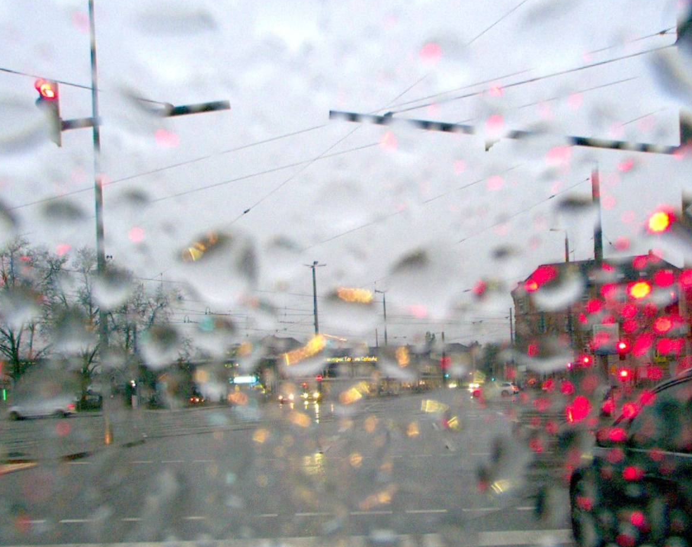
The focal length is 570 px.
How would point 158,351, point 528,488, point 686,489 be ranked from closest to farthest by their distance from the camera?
point 686,489, point 528,488, point 158,351

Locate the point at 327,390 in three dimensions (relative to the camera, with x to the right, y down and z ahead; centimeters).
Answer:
(-178, 1153, 5629)

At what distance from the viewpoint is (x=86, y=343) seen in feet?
237

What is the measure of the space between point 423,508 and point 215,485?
3.76m

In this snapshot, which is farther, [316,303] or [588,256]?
[316,303]

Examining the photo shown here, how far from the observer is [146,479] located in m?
9.65

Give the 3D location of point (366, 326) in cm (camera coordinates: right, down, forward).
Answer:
(206, 540, 5724)

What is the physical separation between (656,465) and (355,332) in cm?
5380

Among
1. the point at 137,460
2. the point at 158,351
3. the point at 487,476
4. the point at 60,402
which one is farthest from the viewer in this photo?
the point at 158,351

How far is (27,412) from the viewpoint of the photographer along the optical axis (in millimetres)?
41169

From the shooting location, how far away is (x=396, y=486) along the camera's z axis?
8338 millimetres

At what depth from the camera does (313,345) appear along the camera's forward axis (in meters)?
56.9

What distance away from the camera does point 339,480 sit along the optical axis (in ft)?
29.6

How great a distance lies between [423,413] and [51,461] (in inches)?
737

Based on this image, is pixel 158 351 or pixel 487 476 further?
pixel 158 351

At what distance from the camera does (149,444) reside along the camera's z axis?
16140mm

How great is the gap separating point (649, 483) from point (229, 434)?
16.5 meters

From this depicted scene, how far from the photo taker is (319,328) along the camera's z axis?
5721 centimetres

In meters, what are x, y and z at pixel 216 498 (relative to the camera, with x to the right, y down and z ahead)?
(-1.84, 3.13, 7.72)

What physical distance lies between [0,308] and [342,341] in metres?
47.6

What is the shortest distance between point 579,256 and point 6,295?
1008 centimetres

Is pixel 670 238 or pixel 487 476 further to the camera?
pixel 670 238

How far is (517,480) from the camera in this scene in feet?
28.7
